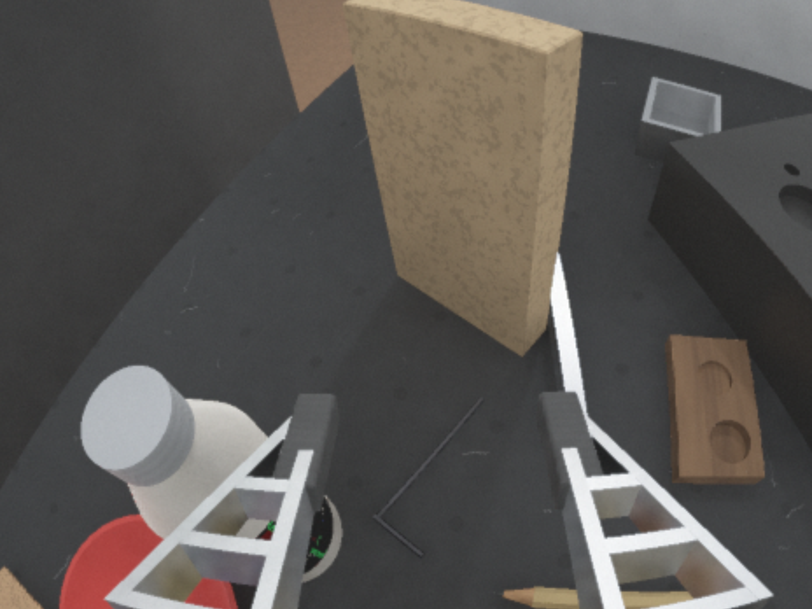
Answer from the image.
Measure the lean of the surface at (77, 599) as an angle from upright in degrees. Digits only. 29
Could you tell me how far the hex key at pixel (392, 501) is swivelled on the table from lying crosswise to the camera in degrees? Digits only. 48
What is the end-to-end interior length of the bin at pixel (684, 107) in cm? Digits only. 7
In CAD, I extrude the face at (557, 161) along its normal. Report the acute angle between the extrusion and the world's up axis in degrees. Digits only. 90
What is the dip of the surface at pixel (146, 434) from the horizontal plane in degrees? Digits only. 0
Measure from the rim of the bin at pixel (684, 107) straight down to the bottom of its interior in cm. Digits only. 3
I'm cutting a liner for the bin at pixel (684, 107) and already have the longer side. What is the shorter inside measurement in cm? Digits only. 5
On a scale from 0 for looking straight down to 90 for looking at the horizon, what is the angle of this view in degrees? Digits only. 37
